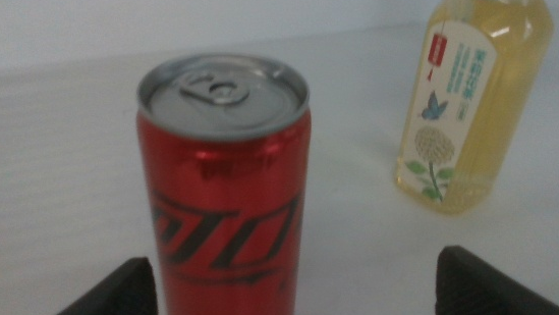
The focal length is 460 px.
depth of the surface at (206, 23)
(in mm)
Approx. 541mm.
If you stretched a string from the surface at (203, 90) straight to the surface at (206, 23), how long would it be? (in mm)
Approx. 401mm.
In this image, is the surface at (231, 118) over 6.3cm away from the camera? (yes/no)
Yes.
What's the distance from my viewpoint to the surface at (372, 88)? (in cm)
Approx. 48.0cm.
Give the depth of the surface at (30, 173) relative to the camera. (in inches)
Approx. 13.5in.
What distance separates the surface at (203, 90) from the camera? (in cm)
Approx. 16.6cm.
